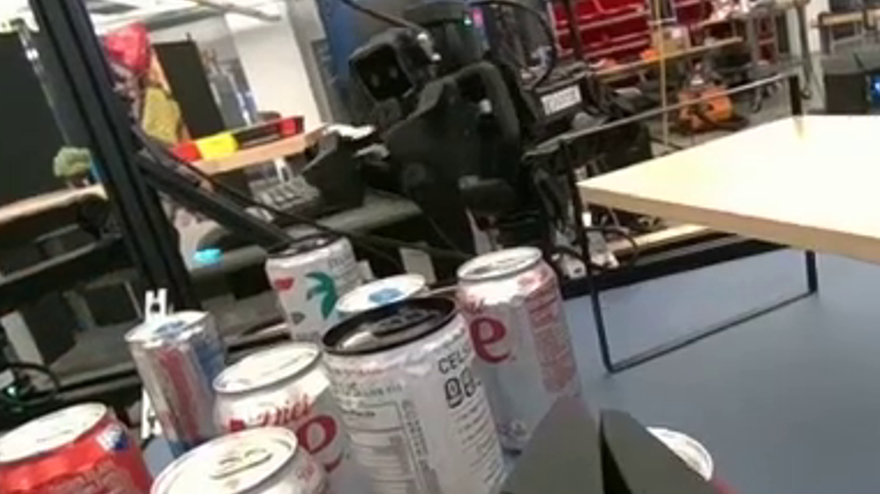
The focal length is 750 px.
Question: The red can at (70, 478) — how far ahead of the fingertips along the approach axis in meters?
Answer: The red can at (70, 478): 0.203 m.

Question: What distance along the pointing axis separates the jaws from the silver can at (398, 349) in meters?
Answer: Approximately 0.154 m.

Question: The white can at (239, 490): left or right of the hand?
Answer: The white can at (239, 490)? left.

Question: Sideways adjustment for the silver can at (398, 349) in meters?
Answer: 0.059 m to the left.

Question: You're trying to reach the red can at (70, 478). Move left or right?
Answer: Left, as far as I can tell.

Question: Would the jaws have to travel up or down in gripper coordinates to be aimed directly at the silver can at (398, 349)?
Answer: You'd move down.

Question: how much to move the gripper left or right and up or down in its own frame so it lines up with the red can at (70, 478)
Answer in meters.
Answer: You'd move 0.227 m to the left and 0.137 m down.

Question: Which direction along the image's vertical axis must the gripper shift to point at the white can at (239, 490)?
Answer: Needs to go down.

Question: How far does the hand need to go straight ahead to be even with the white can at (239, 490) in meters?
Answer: 0.130 m.

